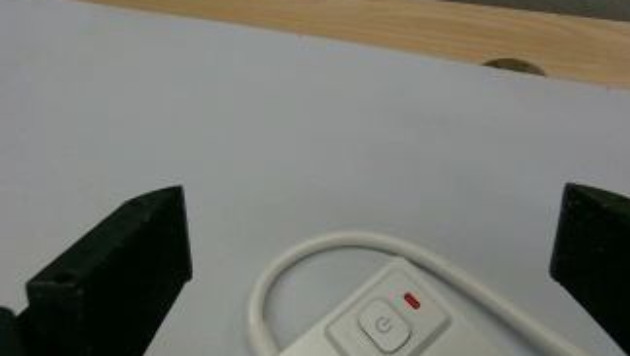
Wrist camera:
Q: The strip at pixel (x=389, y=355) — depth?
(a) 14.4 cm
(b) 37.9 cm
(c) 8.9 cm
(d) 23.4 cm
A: a
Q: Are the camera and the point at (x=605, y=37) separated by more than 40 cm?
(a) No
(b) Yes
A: a
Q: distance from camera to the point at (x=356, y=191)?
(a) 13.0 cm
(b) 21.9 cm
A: b
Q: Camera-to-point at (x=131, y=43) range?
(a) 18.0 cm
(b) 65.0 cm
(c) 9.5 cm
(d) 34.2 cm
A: d
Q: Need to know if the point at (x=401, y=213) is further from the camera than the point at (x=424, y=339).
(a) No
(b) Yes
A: b
